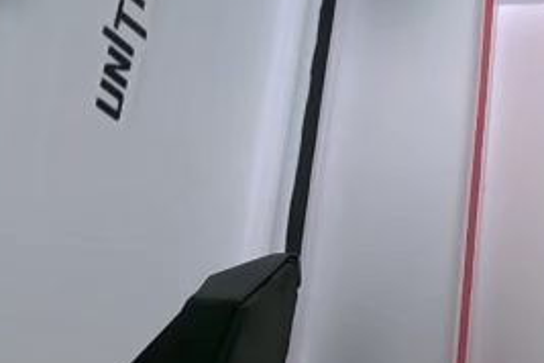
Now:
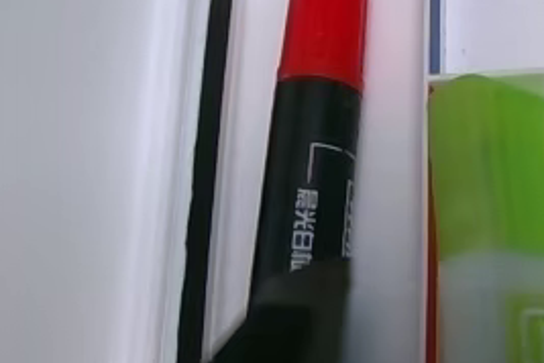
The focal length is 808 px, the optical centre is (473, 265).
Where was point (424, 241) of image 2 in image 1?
[476, 82]
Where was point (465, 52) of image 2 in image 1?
out of view
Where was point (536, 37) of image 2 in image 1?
out of view
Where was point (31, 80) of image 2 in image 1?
out of view
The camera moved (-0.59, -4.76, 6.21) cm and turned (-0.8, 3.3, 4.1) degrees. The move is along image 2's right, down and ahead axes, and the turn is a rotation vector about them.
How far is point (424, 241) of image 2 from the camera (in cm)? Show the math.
Match in image 1: (476, 82)
Lens distortion: small
With the camera's turn undone = (476, 82) rotated by (0.8, -3.3, -4.1) degrees = (416, 72)
Shift in y = 72 - 241 = -169 px
Pixels from centre = 72 - 265 = -193 px
Depth = (focal length * move down - pixels from centre * move ahead) / shift = (808 * (-4.76) - (-193) * 6.21) / (-169) = (-3846.08 - (-1198.53)) / (-169) = -2647.55 / (-169) = 15.7 cm
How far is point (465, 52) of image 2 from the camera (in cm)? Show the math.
Match in image 1: out of view, so can't triangulate
Depth ~ 17.0 cm
